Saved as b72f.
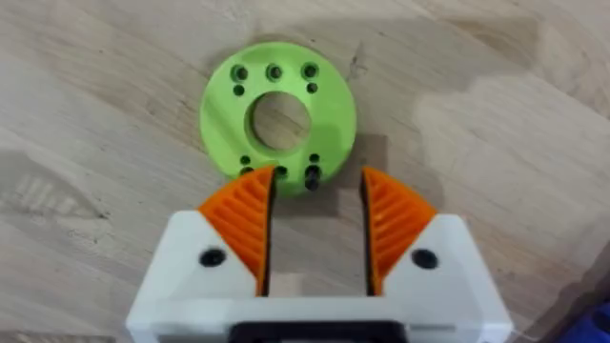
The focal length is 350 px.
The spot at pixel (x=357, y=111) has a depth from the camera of 0.21 meters.
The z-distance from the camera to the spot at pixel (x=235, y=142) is 0.20 meters.
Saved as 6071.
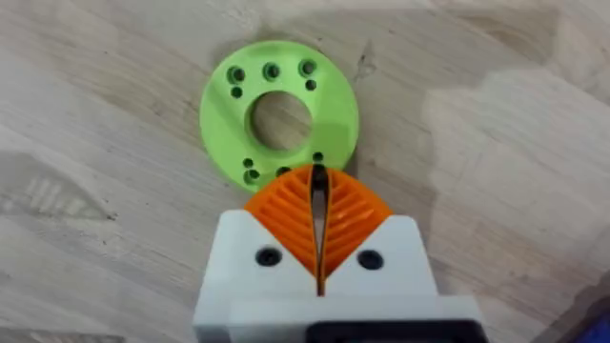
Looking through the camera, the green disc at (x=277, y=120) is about 0.21 meters away.
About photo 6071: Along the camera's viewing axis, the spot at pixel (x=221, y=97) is 0.20 meters out.
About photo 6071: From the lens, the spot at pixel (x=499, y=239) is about 0.23 meters away.
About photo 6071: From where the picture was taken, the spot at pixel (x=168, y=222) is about 0.23 meters away.
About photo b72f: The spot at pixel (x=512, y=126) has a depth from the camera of 0.21 meters.
